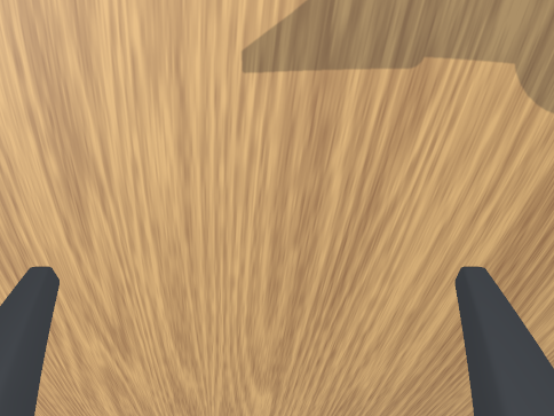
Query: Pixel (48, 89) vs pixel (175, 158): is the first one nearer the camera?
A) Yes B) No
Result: A) Yes
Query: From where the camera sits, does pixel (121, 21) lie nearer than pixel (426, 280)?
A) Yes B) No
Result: A) Yes
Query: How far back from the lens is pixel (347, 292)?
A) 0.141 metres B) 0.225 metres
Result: B) 0.225 metres
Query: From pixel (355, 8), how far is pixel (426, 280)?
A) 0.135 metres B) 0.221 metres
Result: A) 0.135 metres
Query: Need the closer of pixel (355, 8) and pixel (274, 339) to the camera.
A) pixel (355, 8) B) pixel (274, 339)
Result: A) pixel (355, 8)
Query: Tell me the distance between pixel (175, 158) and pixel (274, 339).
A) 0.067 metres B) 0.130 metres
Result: B) 0.130 metres
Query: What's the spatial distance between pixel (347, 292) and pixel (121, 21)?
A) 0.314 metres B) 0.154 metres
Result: B) 0.154 metres
